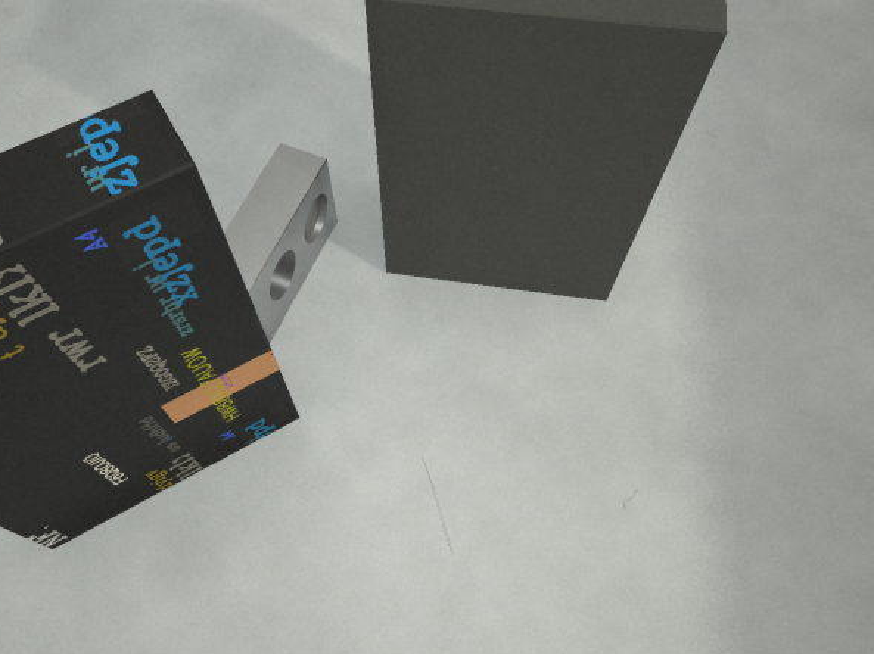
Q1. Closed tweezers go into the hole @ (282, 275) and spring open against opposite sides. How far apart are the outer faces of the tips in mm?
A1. 25 millimetres.

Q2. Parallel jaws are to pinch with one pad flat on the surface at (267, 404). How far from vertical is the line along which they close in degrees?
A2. 90 deg.

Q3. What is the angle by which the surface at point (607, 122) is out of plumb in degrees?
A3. 0 deg.

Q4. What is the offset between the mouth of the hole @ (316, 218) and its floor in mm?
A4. 4 millimetres.

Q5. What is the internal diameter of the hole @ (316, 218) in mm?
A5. 25 millimetres.

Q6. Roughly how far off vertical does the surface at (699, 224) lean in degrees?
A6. 90 deg.

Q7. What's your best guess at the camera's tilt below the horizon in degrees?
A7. 63 deg.

